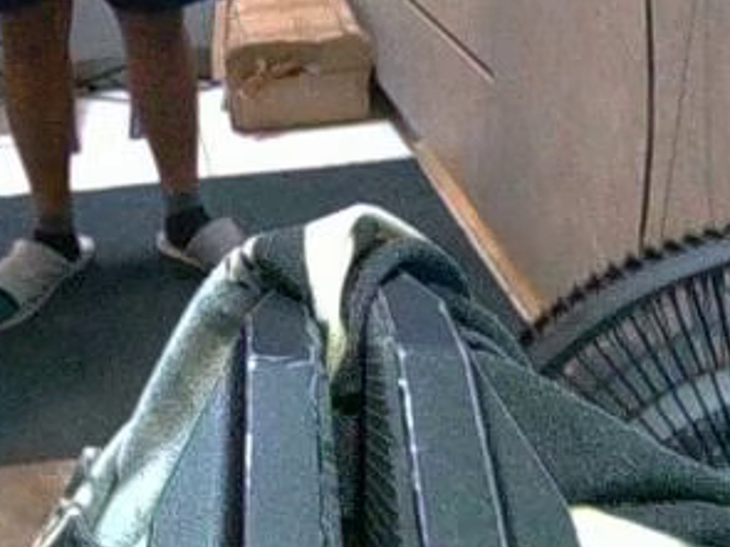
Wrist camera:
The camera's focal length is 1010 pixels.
Relative to the camera, the spot at pixel (704, 120) sits at a depth of ninety-five centimetres.
Comparing the spot at pixel (55, 13) with the spot at pixel (92, 253), the object at greater depth is the spot at pixel (92, 253).
From the viewpoint of this photo, the spot at pixel (231, 516) is seven centimetres away.
The direct distance between the spot at pixel (55, 13) and the spot at pixel (288, 535) works out to one hundred thirty-seven centimetres.
Measured from the camera, the farther of the spot at pixel (614, 23) and the spot at pixel (288, 535) is the spot at pixel (614, 23).
The camera sees the spot at pixel (191, 129) at a depth of one hundred forty-eight centimetres.
